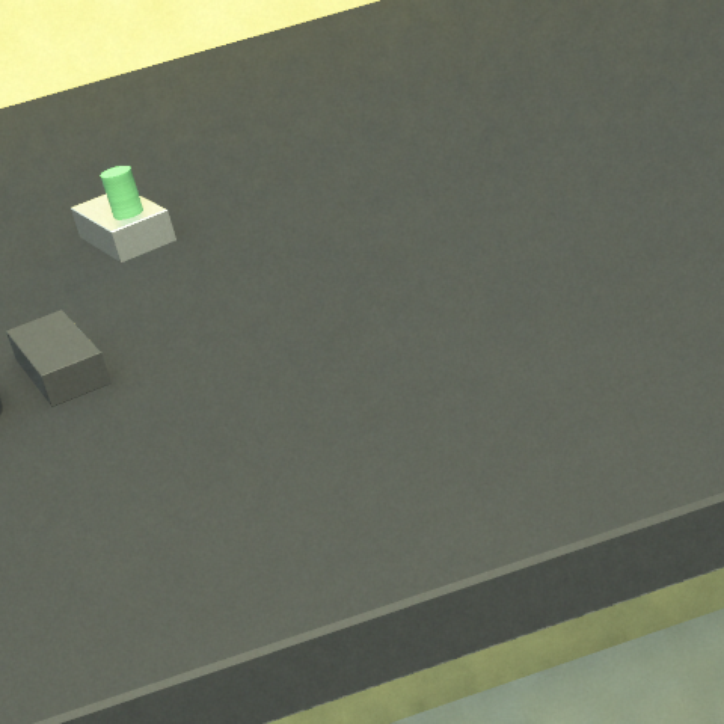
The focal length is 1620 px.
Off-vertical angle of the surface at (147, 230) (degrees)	0
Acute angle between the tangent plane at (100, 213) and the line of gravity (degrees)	89
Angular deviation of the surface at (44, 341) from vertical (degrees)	90
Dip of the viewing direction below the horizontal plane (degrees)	25
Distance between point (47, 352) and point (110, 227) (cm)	15.2
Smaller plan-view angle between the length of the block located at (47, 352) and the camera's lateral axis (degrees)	65
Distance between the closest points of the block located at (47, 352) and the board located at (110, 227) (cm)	9.4
